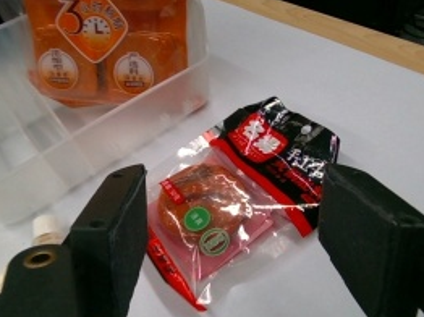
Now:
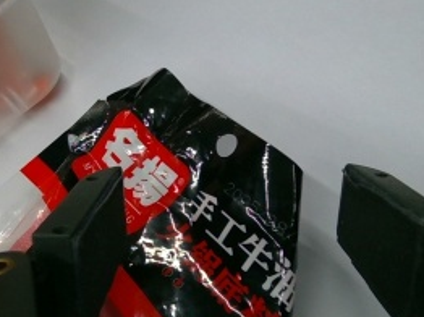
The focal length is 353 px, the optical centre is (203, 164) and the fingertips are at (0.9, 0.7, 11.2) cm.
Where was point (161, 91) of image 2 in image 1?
[273, 106]
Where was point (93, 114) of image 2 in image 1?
[236, 114]
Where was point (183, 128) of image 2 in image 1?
[284, 122]
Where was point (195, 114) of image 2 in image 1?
[290, 116]
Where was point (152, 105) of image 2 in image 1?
[268, 112]
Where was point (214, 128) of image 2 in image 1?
[300, 123]
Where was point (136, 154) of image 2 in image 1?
[260, 132]
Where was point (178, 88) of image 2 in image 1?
[281, 105]
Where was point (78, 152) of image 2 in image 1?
[230, 130]
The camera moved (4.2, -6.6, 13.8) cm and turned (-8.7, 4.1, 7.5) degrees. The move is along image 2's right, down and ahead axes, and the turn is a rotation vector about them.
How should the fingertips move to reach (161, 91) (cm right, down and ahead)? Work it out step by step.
Match in image 1: (273, 106)
Lens distortion: small
With the camera's turn undone = (273, 106) rotated by (8.7, -4.1, -7.5) degrees = (237, 43)
Parallax in x = 237 − 161 = 76 px
Pixels from centre = 237 − 203 = 34 px
Depth = (focal length × move right − pixels from centre × move ahead) / parallax = (353 × 4.2 − 34 × 13.8) / 76 = (1482.6 − 469.2) / 76 = 1013.4 / 76 = 13.3 cm
Right of the camera = (x − centre x) × depth / focal length = (161 − 203) × 13.3 / 353 = -1.6 cm
Down from the camera = (y − centre y) × depth / focal length = (91 − 164) × 13.3 / 353 = -2.8 cm
From the fingertips = (right, down, depth) − fingertips = (-1.6, -2.8, 13.3) − (0.9, 0.7, 11.2) = (-2.5, -3.5, 2.1) cm
Would closing now pinch that exact spot? no
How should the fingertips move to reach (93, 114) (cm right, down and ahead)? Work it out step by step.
Match in image 1: (236, 114)
Lens distortion: small
With the camera's turn undone = (236, 114) rotated by (8.7, -4.1, -7.5) degrees = (201, 56)
Parallax in x = 201 − 93 = 108 px
Pixels from centre = 201 − 203 = -2 px
Depth = (focal length × move right − pixels from centre × move ahead) / parallax = (353 × 4.2 − (-2) × 13.8) / 108 = (1482.6 − (-27.6)) / 108 = 1510.2 / 108 = 14.0 cm
Right of the camera = (x − centre x) × depth / focal length = (93 − 203) × 14.0 / 353 = -4.4 cm
Down from the camera = (y − centre y) × depth / focal length = (114 − 164) × 14.0 / 353 = -2.0 cm
From the fingertips = (right, down, depth) − fingertips = (-4.4, -2.0, 14.0) − (0.9, 0.7, 11.2) = (-5.3, -2.7, 2.8) cm
Would closing now pinch that exact spot? no
